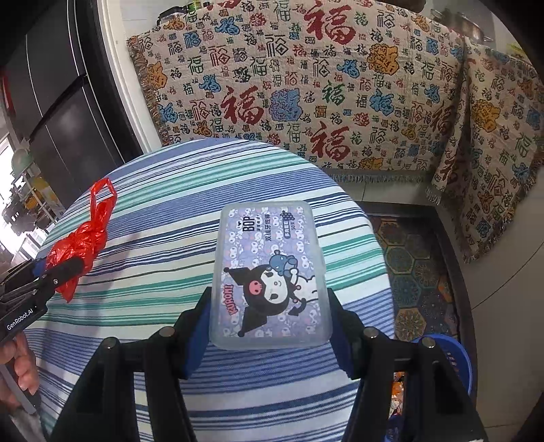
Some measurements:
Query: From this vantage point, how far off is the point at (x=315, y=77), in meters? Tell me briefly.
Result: The depth of the point at (x=315, y=77) is 0.402 m.
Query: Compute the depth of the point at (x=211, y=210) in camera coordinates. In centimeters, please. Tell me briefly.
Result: The z-distance from the camera to the point at (x=211, y=210) is 25.8 cm.
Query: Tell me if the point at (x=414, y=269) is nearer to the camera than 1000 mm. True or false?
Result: True
